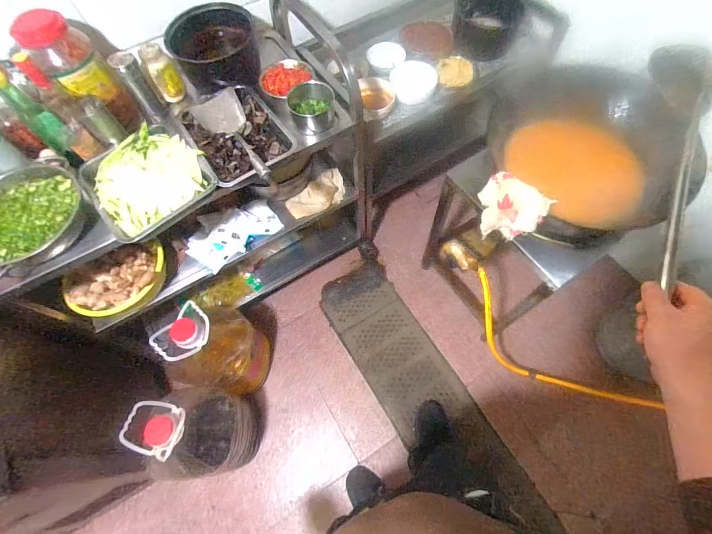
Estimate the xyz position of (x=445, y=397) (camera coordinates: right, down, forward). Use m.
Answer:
(0.350, 0.509, 1.358)

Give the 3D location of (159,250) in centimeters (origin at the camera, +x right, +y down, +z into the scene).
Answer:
(-56.5, -4.7, 100.2)

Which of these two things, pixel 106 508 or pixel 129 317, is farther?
pixel 106 508

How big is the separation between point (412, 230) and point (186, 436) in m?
1.20

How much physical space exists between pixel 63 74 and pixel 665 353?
4.031 feet

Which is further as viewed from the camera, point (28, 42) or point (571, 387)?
point (571, 387)

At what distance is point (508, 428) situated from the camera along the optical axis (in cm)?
133.6

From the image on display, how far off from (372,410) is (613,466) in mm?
828

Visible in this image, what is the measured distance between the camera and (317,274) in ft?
5.21

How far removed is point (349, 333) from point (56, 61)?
1226mm

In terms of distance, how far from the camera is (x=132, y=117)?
3.164 feet

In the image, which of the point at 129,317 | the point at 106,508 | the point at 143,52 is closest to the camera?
the point at 143,52

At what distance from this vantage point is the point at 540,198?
0.74m

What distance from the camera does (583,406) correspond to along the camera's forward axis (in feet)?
4.12

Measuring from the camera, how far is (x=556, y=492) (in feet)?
3.97

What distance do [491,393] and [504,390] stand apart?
0.05 meters

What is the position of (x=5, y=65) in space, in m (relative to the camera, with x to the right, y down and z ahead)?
(-0.825, -0.473, 0.820)

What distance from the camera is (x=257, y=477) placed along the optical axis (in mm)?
1248

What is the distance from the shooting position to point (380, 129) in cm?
110.4

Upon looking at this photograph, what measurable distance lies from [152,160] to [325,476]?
1.14 meters

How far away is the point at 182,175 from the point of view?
0.78 meters

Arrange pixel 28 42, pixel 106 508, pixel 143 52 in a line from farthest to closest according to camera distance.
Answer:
1. pixel 106 508
2. pixel 143 52
3. pixel 28 42
